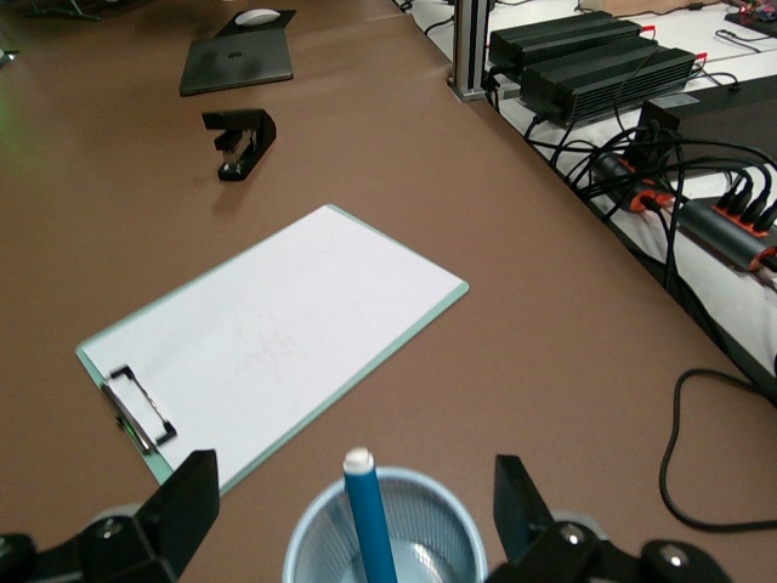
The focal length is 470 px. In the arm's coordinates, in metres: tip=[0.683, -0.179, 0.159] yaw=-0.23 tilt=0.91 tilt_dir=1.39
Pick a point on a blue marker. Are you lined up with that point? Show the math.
Blue marker: at (367, 516)
Going straight down, the gripper lands at: (381, 545)
Gap right in the picture ≈ -0.006 m
Gap up in the picture ≈ 0.008 m
Picture right, in the arm's axes = (cos(yaw), sin(yaw)) = (cos(-0.23), sin(-0.23)) = (0.974, -0.228)
Picture up, in the arm's axes = (-sin(yaw), cos(yaw)) = (0.228, 0.974)
Move = gap right × picture right + gap up × picture up = -0.006 × (0.974, -0.228) + 0.008 × (0.228, 0.974) = (-0.004, 0.009) m
Target = tip + move = (0.683, -0.179) + (-0.004, 0.009) = (0.679, -0.170) m
Distance to move = √((-0.004)² + 0.009²) = 0.010 m
Lined up (within 0.02 m)? 0.010 < 0.02, so yes
